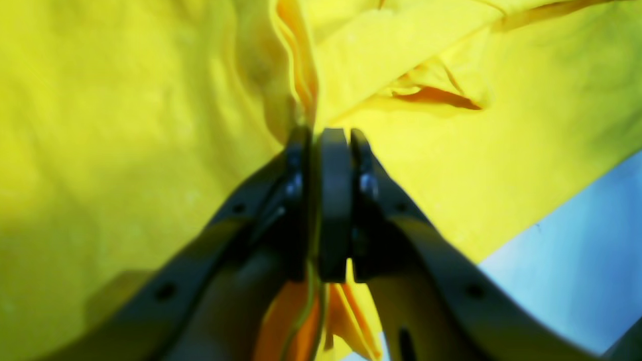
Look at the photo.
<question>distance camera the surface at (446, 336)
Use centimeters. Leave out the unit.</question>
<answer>6.1</answer>
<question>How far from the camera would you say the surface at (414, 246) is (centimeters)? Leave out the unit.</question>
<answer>7.4</answer>
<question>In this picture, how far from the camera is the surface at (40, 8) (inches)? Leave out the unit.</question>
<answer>5.5</answer>
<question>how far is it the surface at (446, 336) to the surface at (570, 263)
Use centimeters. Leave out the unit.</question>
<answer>23.2</answer>
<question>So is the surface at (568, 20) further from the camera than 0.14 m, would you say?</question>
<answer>yes</answer>
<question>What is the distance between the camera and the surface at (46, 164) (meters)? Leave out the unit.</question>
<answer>0.142</answer>
